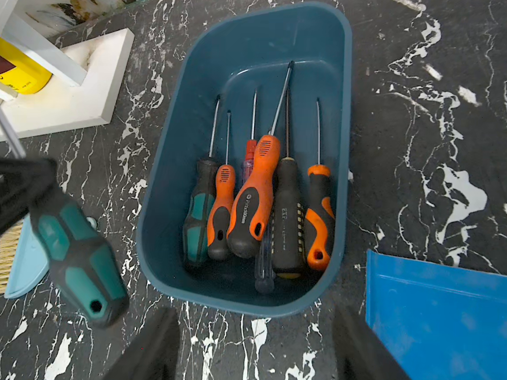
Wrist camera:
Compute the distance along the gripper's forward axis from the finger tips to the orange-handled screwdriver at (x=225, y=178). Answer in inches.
7.0 inches
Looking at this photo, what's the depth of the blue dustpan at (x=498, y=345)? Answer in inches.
7.4 inches
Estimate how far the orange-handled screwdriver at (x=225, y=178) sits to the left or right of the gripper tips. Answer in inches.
1.2 inches to the left
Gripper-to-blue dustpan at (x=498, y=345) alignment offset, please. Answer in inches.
6.0 inches to the right, 3.8 inches down
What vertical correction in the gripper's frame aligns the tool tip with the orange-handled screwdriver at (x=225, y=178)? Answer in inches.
2.3 inches down
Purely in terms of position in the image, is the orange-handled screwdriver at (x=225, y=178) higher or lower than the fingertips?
higher
